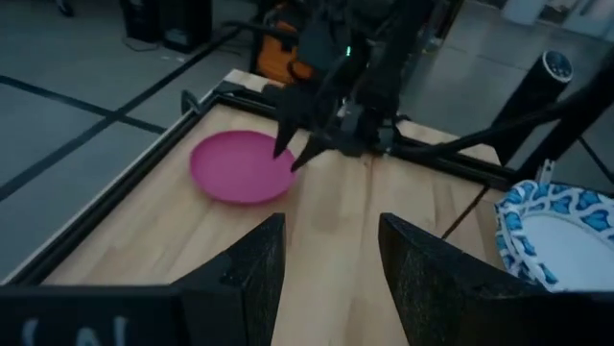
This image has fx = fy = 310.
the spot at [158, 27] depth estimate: 274 cm
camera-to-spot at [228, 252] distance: 8 cm
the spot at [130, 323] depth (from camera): 3 cm
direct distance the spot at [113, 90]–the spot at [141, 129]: 51 cm
